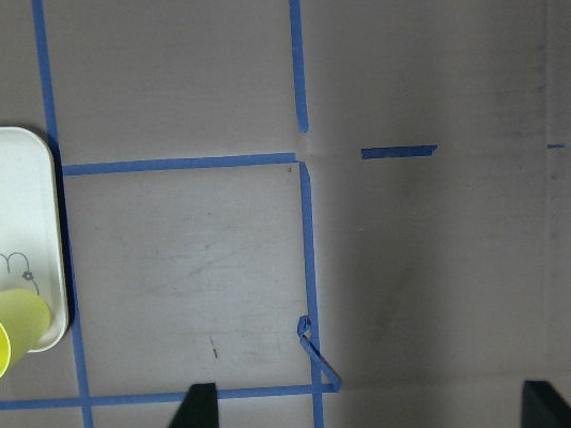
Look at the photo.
How far is the cup at pixel column 18, row 314 displaced sideways from the gripper fingers?
1) right 296 millimeters
2) left 296 millimeters
=> 2
What's the depth of the cup at pixel column 18, row 314 in this frame?
1) 859 millimeters
2) 229 millimeters
3) 118 millimeters
4) 443 millimeters
=> 4
